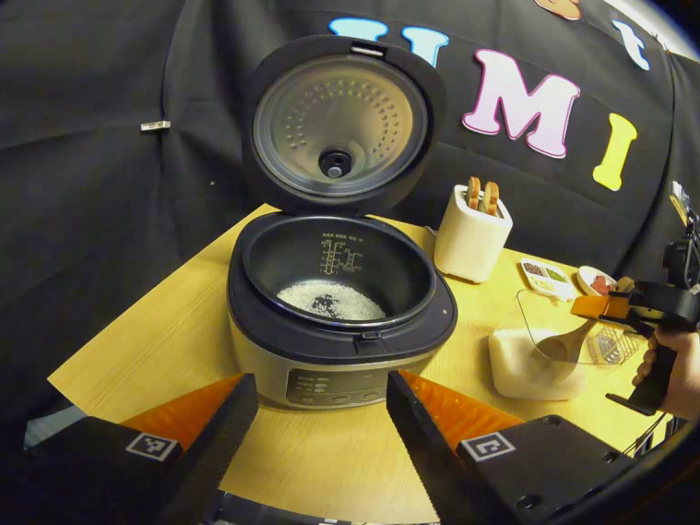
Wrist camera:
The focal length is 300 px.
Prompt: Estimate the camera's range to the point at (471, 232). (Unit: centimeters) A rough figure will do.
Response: 54 cm from the camera.

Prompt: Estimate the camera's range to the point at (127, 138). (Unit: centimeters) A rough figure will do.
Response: 60 cm from the camera.

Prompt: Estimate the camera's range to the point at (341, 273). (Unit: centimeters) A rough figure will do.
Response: 44 cm from the camera.

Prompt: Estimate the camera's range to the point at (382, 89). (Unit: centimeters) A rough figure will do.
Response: 27 cm from the camera.

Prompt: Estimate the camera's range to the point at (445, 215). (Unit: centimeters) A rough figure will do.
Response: 63 cm from the camera.

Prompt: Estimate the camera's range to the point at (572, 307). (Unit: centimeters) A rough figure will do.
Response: 53 cm from the camera.

